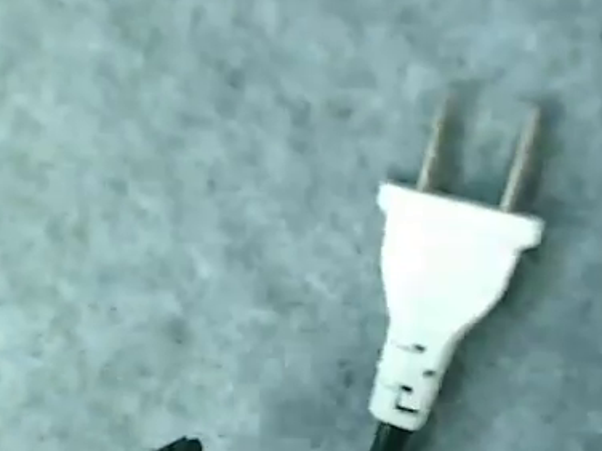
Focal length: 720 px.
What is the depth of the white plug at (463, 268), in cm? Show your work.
Physical span: about 2.0 cm
Opposite edges: (382, 265), (513, 270)
Apparent span = sqrt((513 - 382)^2 + (270 - 265)^2) = 131 px
Depth = focal length * physical span / apparent span = 720 * 2.0 / 131 = 11.0 cm
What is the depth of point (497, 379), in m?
0.128
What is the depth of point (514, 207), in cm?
11.5
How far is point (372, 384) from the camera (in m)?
0.132
